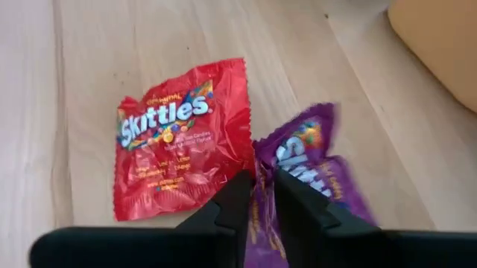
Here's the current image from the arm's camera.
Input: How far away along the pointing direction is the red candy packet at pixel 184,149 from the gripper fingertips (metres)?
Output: 0.005
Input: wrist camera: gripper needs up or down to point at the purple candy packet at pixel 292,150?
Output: up
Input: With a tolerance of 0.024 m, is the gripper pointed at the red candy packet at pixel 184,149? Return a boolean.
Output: false
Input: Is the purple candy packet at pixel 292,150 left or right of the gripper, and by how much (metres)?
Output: 0.013 to the right
